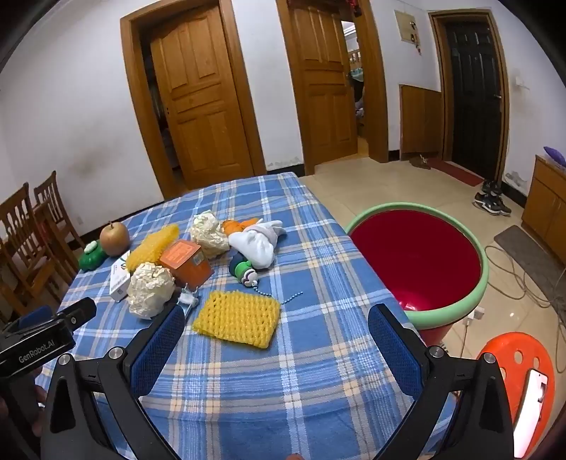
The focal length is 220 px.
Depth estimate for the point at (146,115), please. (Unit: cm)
It's about 136.7 centimeters away.
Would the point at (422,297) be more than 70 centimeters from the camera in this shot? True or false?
false
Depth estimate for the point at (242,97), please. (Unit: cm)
I'd say 150.5 centimeters.
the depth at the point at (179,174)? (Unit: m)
2.292 meters or so.
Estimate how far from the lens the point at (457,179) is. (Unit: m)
That's 1.570 meters.
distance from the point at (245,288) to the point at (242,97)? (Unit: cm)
I'd say 178.9 centimeters.
